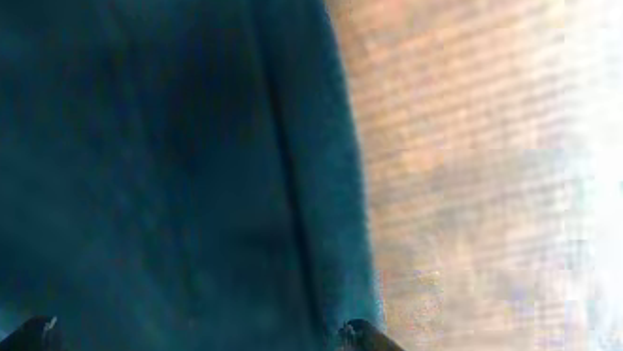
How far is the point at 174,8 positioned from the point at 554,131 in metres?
0.059

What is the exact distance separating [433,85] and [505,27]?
0.041 ft

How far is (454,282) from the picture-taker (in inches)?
4.35

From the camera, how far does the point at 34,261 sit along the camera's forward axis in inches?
4.82

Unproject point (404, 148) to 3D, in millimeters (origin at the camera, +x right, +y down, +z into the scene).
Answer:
(14, -4, 100)

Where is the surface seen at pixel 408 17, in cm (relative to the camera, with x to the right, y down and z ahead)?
(1.4, -2.3, 9.1)

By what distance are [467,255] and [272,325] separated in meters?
0.037

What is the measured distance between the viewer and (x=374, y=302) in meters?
0.114

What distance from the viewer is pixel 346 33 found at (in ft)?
0.306

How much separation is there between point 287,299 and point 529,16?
0.201 feet

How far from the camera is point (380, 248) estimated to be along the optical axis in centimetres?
11.0

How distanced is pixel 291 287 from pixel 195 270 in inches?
0.72

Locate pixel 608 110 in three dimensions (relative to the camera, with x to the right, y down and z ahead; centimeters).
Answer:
(4.0, -0.9, 9.2)

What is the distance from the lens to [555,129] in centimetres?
9.5

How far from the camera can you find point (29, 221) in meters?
0.118

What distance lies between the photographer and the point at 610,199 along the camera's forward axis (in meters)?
0.098

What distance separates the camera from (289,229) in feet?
0.350

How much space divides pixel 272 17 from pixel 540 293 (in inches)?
2.43
